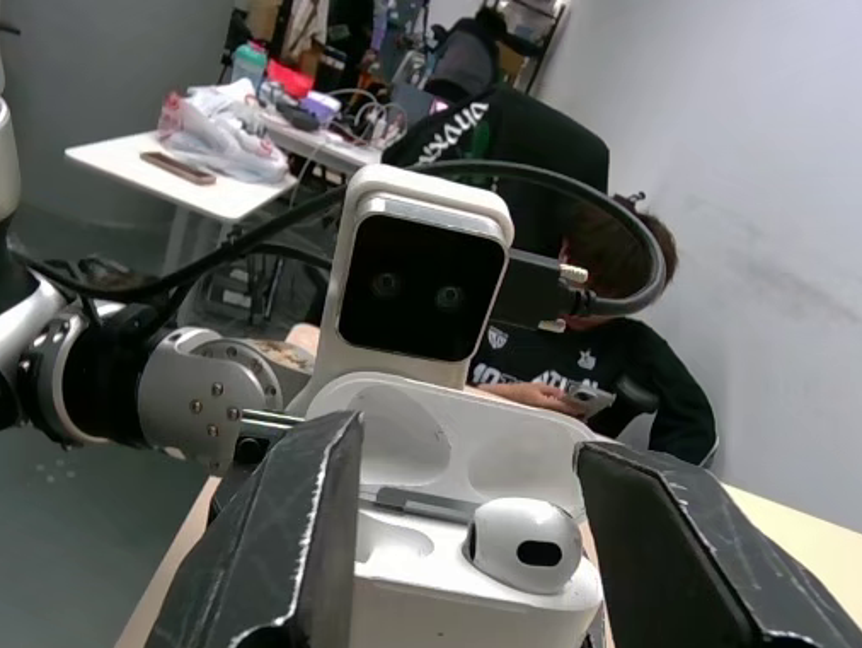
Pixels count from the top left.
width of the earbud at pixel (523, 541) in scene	19 mm
